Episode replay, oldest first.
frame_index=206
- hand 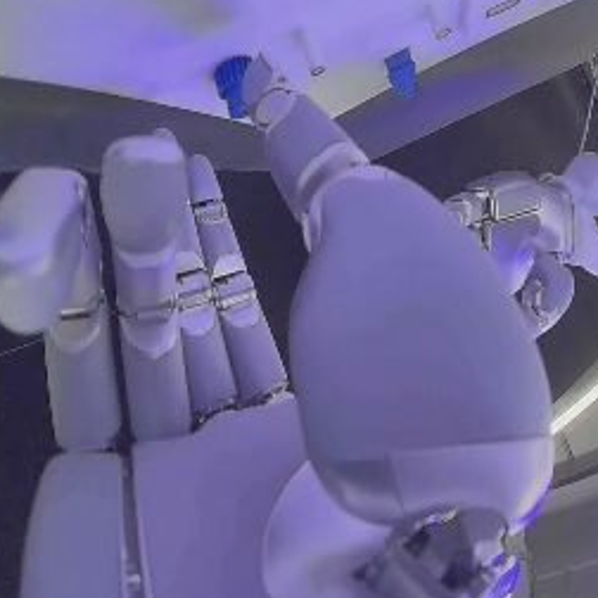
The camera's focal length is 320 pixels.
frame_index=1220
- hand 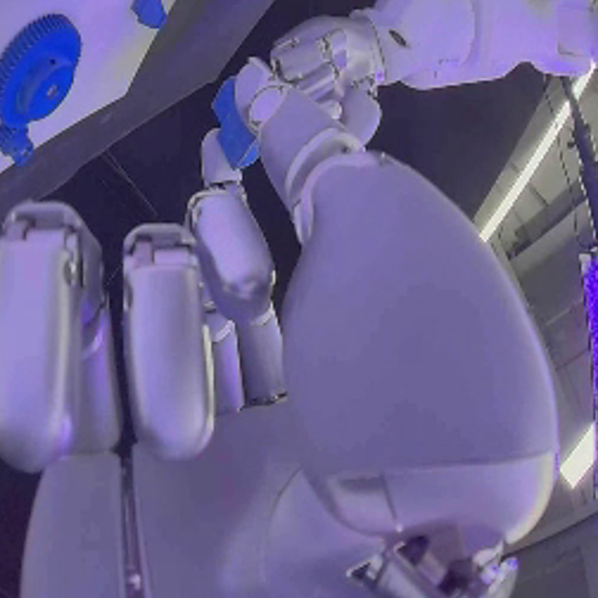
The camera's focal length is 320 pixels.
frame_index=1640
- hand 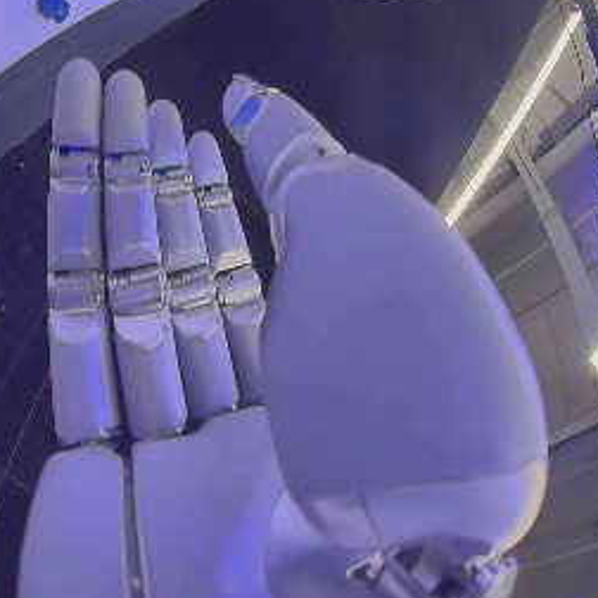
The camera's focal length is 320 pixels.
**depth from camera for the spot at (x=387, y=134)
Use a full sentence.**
The spot at (x=387, y=134) sits 43.8 inches from the camera.

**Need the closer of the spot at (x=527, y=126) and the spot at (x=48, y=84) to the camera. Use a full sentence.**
Between the spot at (x=48, y=84) and the spot at (x=527, y=126), the nearer to the camera turns out to be the spot at (x=48, y=84).

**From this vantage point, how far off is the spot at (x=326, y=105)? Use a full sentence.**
The camera sees the spot at (x=326, y=105) at a depth of 40.4 inches.

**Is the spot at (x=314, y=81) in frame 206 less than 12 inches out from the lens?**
yes

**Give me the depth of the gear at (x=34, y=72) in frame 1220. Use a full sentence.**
Relative to the camera, the gear at (x=34, y=72) in frame 1220 sits at a depth of 4.6 inches.

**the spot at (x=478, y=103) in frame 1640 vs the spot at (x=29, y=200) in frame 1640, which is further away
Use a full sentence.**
Of the two, the spot at (x=478, y=103) in frame 1640 and the spot at (x=29, y=200) in frame 1640, the farther is the spot at (x=478, y=103) in frame 1640.

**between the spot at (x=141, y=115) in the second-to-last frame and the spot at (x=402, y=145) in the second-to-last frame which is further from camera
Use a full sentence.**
Comparing the spot at (x=141, y=115) in the second-to-last frame with the spot at (x=402, y=145) in the second-to-last frame, the object at greater depth is the spot at (x=402, y=145) in the second-to-last frame.

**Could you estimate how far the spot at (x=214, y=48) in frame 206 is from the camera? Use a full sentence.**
The camera sees the spot at (x=214, y=48) in frame 206 at a depth of 4.9 inches.

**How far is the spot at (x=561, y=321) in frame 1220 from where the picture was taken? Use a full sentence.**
In camera coordinates, the spot at (x=561, y=321) in frame 1220 has a depth of 84.8 inches.

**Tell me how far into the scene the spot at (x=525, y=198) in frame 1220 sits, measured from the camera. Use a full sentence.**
Measured from the camera, the spot at (x=525, y=198) in frame 1220 is 103.9 inches away.

